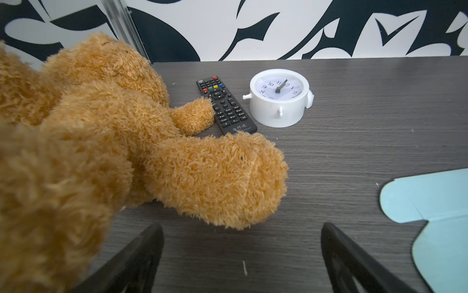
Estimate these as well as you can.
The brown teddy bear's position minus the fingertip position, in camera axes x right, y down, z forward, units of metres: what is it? (-0.077, -0.045, -0.004)
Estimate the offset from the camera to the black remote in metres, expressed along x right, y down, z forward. (-0.009, -0.026, 0.230)
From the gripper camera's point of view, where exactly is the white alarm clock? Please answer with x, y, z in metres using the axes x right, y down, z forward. (0.059, -0.059, 0.239)
